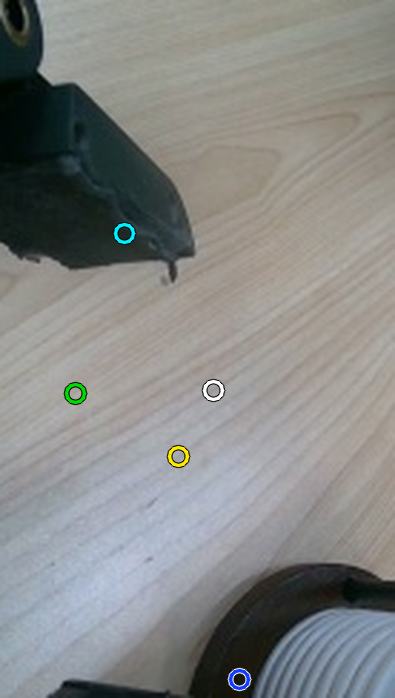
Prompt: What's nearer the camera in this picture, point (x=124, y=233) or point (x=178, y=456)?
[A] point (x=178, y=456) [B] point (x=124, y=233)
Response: B

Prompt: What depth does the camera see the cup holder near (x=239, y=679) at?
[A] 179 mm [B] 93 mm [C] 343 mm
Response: A

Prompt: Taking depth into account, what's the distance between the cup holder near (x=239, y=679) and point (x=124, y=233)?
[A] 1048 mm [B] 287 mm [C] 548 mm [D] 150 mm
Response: D

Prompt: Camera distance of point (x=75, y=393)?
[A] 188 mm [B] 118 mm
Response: A

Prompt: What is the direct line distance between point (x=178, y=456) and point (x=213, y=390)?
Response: 27 mm.

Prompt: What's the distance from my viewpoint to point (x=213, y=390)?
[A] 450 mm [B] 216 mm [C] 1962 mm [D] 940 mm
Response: B

